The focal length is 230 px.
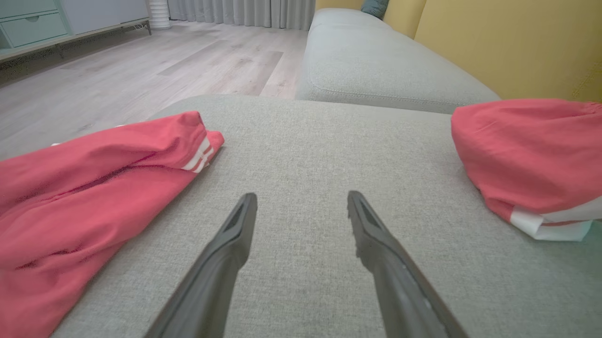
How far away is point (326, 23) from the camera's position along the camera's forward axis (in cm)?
131.8

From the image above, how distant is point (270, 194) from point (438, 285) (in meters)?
0.15

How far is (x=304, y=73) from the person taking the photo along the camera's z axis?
0.69 meters

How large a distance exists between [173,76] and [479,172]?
1728 mm

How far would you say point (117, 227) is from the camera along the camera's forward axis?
15.4 centimetres

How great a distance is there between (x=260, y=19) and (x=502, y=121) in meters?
3.73

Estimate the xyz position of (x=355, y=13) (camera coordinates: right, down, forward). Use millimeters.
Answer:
(452, -1386, 1879)

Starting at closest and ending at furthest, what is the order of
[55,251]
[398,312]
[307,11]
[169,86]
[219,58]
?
[398,312]
[55,251]
[169,86]
[219,58]
[307,11]

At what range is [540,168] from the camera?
17.5cm

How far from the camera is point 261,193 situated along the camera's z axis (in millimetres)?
212

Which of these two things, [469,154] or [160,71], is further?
[160,71]

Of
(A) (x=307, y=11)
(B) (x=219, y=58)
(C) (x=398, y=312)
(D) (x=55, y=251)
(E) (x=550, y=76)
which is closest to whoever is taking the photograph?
(C) (x=398, y=312)

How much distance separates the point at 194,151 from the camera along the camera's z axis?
20.3 cm

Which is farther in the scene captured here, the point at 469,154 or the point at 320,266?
the point at 469,154

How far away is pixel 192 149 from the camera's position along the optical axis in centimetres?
20.0

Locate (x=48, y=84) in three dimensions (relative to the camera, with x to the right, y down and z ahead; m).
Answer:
(-1.506, -0.568, 1.278)

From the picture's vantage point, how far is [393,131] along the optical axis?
1.036 feet

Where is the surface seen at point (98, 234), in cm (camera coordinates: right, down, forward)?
(-13.6, 3.7, 14.9)

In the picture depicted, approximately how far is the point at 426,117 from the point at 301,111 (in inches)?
8.14

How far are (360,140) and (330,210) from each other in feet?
0.42

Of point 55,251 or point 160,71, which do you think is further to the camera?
point 160,71

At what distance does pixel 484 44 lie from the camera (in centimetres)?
74.6

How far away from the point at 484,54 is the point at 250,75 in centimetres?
130.6
